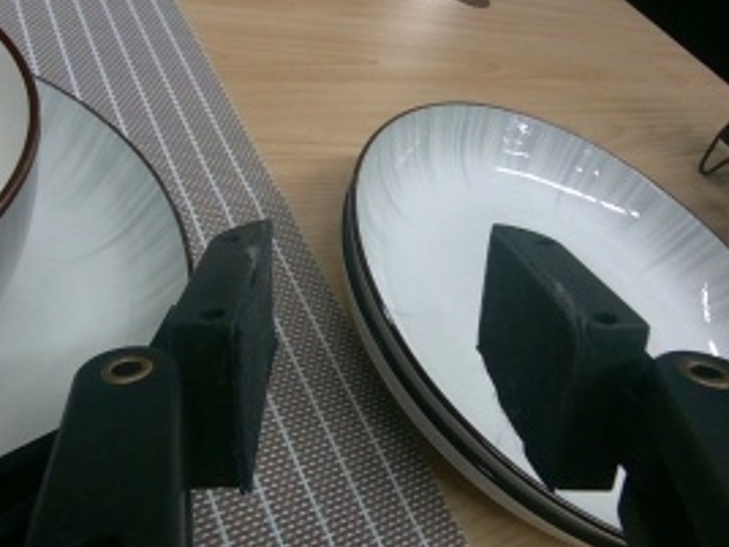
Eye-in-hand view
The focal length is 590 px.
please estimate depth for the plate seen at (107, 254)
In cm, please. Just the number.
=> 16.6
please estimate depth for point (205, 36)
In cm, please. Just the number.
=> 28.5
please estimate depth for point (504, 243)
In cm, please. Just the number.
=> 8.4
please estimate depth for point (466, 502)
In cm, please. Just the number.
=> 17.8
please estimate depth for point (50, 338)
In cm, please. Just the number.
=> 15.1
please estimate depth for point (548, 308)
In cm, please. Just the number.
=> 7.0
